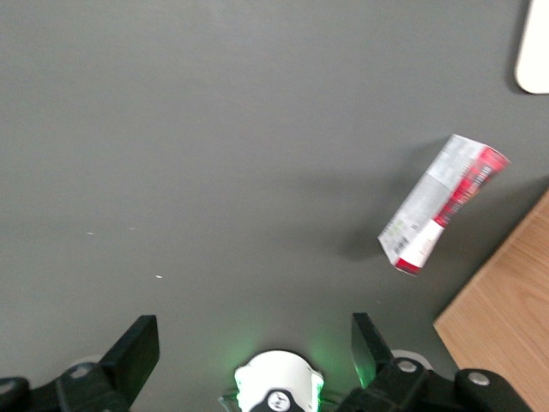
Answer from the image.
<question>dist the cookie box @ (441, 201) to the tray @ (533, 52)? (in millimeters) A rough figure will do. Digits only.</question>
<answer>250</answer>
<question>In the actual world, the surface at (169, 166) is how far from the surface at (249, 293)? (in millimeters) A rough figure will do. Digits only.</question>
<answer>285</answer>
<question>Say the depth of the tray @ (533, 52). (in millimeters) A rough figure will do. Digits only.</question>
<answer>476</answer>
